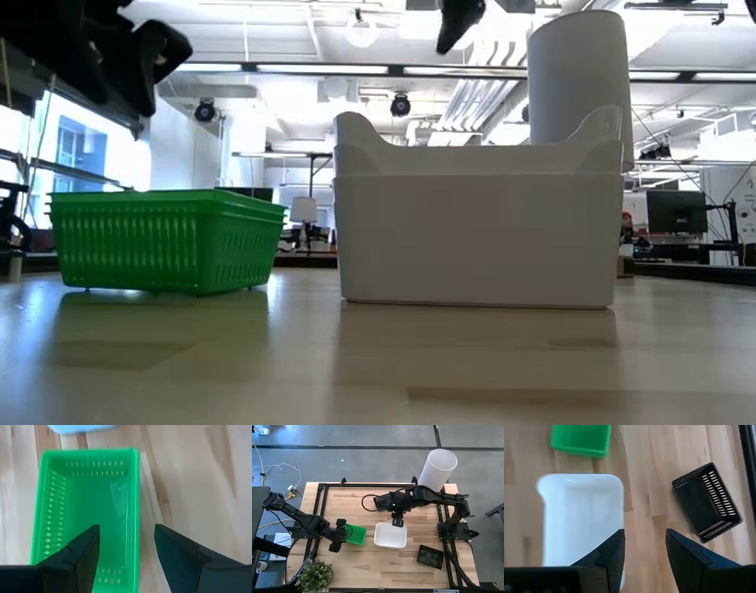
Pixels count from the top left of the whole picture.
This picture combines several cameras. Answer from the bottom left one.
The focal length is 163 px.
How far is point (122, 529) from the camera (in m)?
0.228
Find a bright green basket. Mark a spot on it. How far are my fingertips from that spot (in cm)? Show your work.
Where the fingertips would meet: pixel (129, 532), depth ≈ 11.0 cm
Bright green basket: pixel (86, 508), depth ≈ 23.8 cm
Ahead = object depth - fingertip depth = 23.8 - 11.0 = 12.8 cm
Right of the fingertips ≈ -5.2 cm
Down from the fingertips ≈ -1.3 cm
Total distance = sqrt(ahead^2 + right^2 + down^2) = sqrt(12.8^2 + (-5.2)^2 + (-1.3)^2) = 13.9 cm
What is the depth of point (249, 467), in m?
0.227
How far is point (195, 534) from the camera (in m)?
0.221
